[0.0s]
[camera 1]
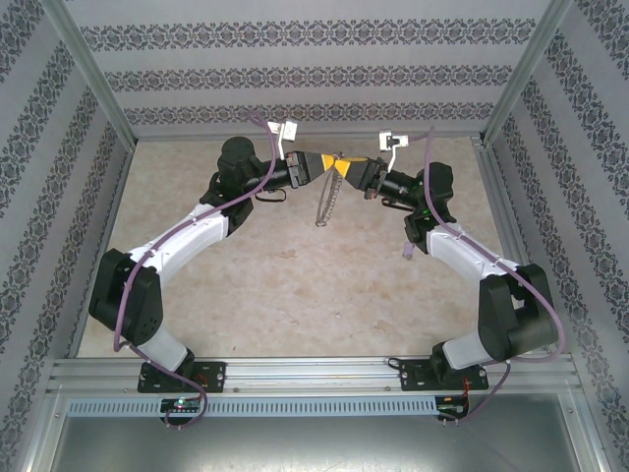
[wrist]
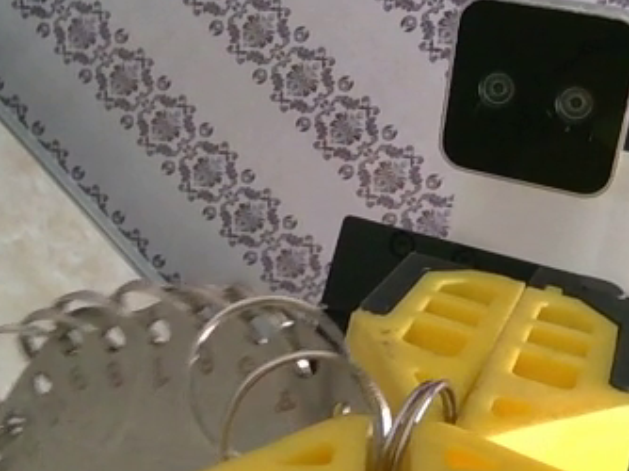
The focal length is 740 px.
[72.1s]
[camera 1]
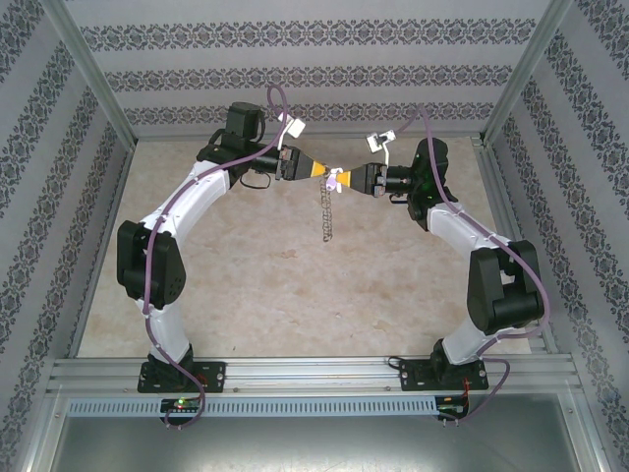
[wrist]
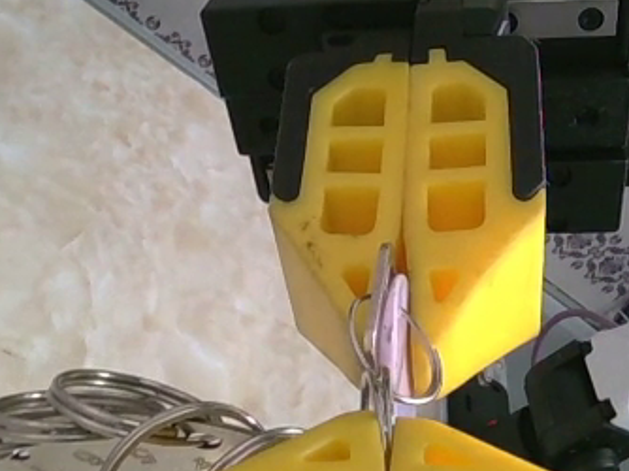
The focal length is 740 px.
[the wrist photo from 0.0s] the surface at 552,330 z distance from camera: 132 mm
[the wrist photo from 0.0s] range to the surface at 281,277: 737 mm
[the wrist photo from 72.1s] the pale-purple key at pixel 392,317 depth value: 117 mm
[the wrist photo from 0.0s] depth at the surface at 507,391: 111 mm
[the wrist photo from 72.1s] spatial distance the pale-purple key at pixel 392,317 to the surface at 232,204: 483 mm
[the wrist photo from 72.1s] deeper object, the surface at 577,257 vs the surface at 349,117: the surface at 577,257
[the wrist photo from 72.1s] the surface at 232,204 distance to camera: 593 mm
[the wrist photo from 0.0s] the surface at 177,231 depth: 754 mm
